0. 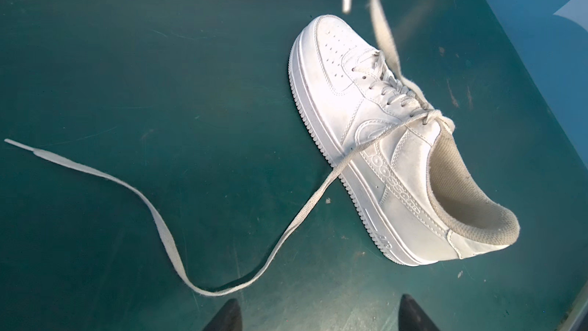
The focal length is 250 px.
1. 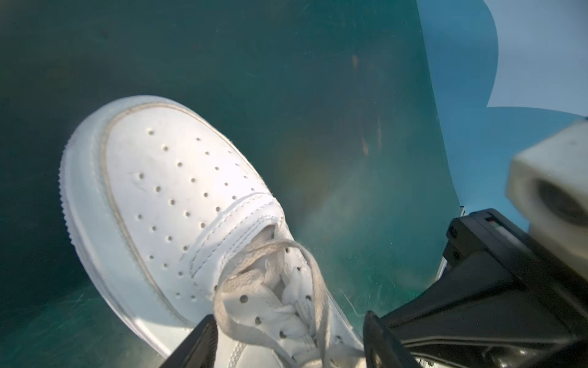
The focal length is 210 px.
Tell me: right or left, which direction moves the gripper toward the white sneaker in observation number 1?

Left

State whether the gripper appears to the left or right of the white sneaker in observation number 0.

Left

